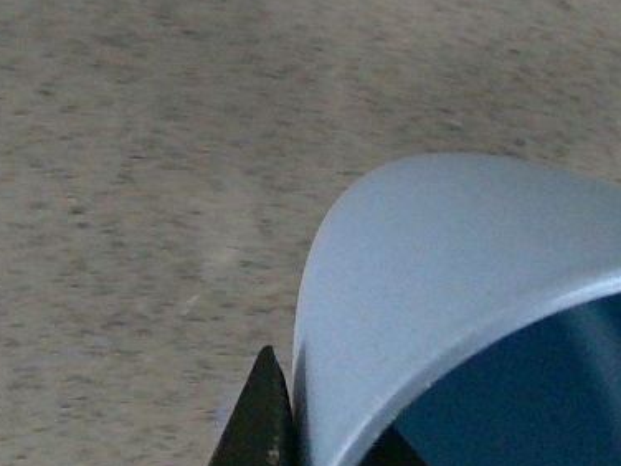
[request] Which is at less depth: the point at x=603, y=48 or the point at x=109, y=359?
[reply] the point at x=109, y=359
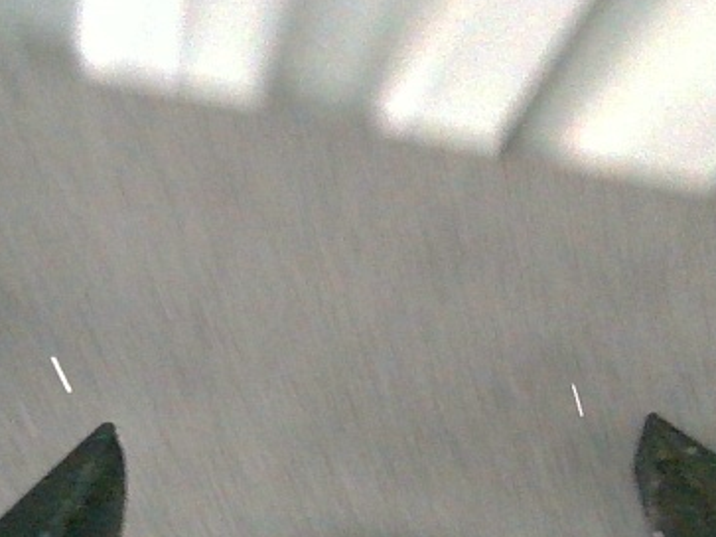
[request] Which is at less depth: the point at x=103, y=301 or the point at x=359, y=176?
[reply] the point at x=103, y=301
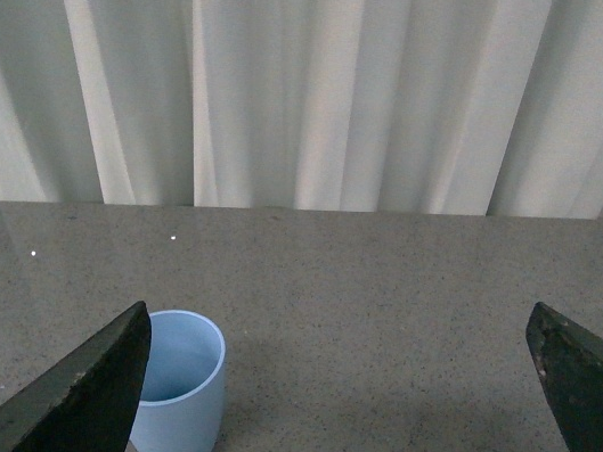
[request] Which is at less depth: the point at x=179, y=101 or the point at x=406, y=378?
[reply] the point at x=406, y=378
